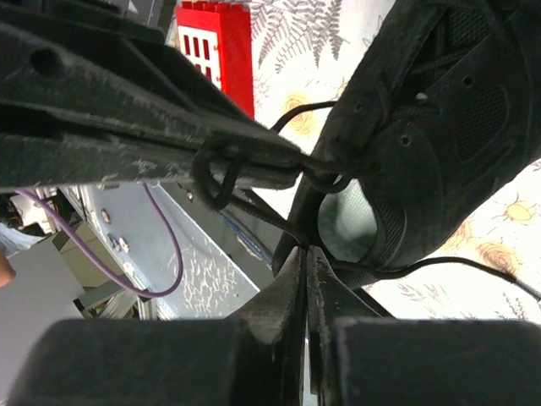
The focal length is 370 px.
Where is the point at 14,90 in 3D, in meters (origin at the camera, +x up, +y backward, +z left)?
(0.030, -0.103, 0.067)

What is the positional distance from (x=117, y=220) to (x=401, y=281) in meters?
0.696

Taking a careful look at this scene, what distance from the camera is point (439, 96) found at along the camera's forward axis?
0.131 meters

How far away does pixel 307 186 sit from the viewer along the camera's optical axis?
0.215 meters

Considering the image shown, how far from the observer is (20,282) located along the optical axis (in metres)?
2.148

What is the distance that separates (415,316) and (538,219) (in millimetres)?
137

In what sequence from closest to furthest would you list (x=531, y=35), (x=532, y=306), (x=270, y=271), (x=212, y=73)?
(x=531, y=35) < (x=532, y=306) < (x=212, y=73) < (x=270, y=271)

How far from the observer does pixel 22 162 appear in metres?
0.113

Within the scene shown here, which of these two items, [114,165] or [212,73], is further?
[212,73]

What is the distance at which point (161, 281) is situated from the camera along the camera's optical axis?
773 mm

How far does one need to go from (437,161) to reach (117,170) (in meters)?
0.117

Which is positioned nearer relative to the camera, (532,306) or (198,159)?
(198,159)

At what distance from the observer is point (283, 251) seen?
21.4cm

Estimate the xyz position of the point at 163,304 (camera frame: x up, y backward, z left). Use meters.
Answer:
(-0.223, -0.830, 0.233)

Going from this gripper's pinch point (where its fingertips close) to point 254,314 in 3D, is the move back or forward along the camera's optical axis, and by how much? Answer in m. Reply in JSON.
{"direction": "back", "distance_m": 0.069}

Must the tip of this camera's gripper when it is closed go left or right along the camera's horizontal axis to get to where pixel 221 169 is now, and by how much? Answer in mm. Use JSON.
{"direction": "left", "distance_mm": 31}

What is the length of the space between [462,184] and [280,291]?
10.3 centimetres

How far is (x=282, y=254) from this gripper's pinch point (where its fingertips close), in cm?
6.6

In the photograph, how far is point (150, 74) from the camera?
137mm

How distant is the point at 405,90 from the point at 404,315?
9.02 inches

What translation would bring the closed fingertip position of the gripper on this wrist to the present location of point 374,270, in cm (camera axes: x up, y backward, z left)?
(-1.6, -4.5, -4.1)

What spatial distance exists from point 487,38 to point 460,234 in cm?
15.4

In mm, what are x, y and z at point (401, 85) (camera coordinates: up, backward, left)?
(46, -138, -51)

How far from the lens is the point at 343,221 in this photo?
0.243m

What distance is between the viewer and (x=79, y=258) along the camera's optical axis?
2511 mm

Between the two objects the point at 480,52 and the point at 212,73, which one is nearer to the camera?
the point at 480,52

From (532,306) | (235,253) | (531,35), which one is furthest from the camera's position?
(235,253)
